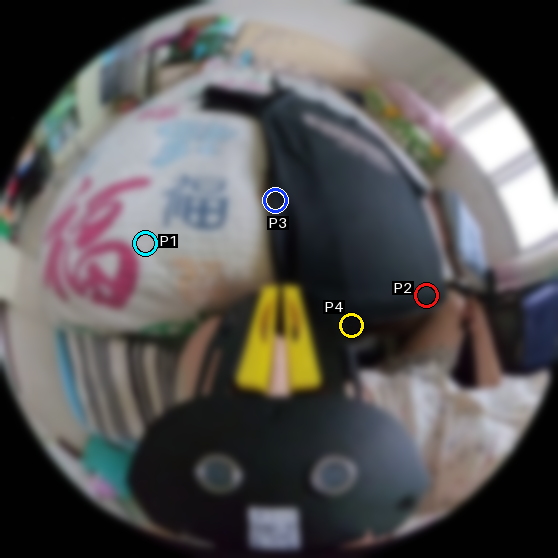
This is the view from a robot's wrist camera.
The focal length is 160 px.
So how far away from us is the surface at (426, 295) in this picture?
approx. 42.8 centimeters
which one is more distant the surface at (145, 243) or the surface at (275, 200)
the surface at (275, 200)
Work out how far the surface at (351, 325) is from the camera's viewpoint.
approx. 31.0 centimeters
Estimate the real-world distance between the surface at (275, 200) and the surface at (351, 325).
approx. 28.9 centimeters
